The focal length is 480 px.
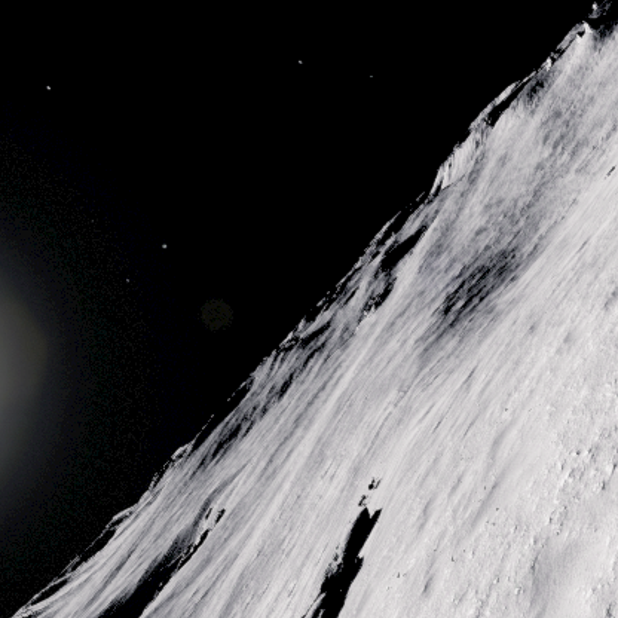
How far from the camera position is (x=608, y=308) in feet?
24.6

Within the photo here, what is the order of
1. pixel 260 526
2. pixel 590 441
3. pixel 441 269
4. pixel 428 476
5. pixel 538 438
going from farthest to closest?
1. pixel 441 269
2. pixel 260 526
3. pixel 428 476
4. pixel 538 438
5. pixel 590 441

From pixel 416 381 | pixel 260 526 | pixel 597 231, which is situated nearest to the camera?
pixel 597 231

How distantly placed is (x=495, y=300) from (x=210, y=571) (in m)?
52.1

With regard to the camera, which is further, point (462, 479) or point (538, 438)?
point (462, 479)

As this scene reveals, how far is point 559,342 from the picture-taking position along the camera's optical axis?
28.6 ft

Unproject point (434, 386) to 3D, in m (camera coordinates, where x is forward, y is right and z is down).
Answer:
(21.13, 5.62, 3.45)

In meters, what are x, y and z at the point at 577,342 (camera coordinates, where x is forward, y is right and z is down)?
(7.76, 4.41, 0.54)

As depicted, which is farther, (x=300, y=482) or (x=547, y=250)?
(x=300, y=482)

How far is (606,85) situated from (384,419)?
2326 inches

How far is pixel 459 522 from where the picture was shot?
712 cm

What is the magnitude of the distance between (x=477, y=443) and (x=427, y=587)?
3299 millimetres

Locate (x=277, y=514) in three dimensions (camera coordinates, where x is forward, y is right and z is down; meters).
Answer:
(42.91, -2.75, 18.33)

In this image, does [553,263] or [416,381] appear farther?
[416,381]

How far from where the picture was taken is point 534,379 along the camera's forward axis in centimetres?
856

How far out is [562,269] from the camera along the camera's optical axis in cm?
1525

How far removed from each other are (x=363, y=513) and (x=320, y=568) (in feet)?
27.9

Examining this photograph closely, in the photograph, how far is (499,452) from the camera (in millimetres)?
7562

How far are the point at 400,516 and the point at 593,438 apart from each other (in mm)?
6764

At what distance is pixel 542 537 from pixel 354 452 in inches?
1006

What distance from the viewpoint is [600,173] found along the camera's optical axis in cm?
3266

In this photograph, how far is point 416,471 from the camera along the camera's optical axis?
12.5m

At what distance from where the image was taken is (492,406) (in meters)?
10.0
